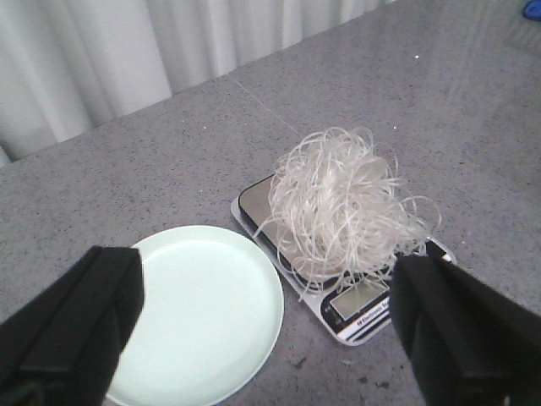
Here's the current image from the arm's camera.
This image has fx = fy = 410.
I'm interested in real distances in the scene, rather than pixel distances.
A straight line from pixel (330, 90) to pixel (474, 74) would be 226mm long.
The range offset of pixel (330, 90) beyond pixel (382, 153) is 105mm.
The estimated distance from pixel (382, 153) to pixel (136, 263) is 476mm.
